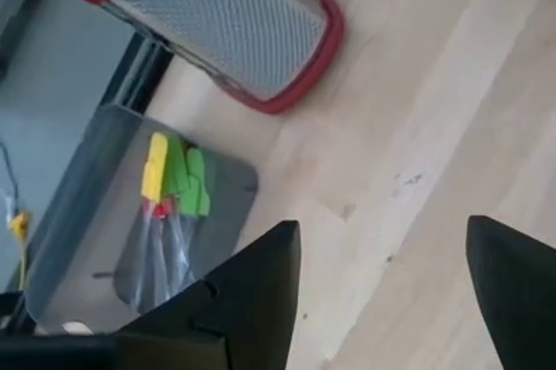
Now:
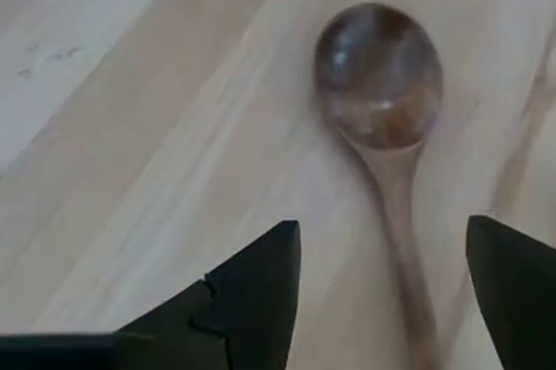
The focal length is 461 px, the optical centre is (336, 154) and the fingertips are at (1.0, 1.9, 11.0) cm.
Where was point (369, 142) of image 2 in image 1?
out of view
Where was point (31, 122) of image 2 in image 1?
[403, 226]
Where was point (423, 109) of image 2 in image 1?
out of view
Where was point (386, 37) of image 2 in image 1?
out of view
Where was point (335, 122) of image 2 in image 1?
out of view
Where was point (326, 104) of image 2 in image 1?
out of view
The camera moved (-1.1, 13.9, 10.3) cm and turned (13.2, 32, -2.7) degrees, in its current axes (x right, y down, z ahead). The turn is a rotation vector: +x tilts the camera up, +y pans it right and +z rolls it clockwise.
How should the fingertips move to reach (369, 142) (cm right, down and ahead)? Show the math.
Match in image 1: out of view, so can't triangulate
Estimated depth ≈ 19.2 cm
Right of the camera = (x - centre x) * depth / focal length = (369 - 336) * 19.2 / 461 = 1.4 cm
Down from the camera = (y - centre y) * depth / focal length = (142 - 154) * 19.2 / 461 = -0.5 cm
Offset = (right, down, depth) - fingertips = (1.4, -0.5, 19.2) - (1.0, 1.9, 11.0) = (0.4, -2.4, 8.2) cm
Between the fingers? no
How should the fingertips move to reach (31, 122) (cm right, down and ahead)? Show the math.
Match in image 1: (403, 226)
Lens distortion: small
Without the rotation = (403, 226) rotated by (-13.2, -32, 2.7) degrees = (120, 352)
Shift in y = 352 - 122 = 230 px
Pixels from centre = 352 - 154 = 198 px
Depth = (focal length * move down - pixels from centre * move ahead) / shift = (461 * 13.9 - 198 * 10.3) / 230 = (6407.9 - 2039.4) / 230 = 4368.5 / 230 = 19.0 cm
Right of the camera = (x - centre x) * depth / focal length = (31 - 336) * 19.0 / 461 = -12.6 cm
Down from the camera = (y - centre y) * depth / focal length = (122 - 154) * 19.0 / 461 = -1.3 cm
Offset = (right, down, depth) - fingertips = (-12.6, -1.3, 19.0) - (1.0, 1.9, 11.0) = (-13.6, -3.2, 8.0) cm
Between the fingers? no
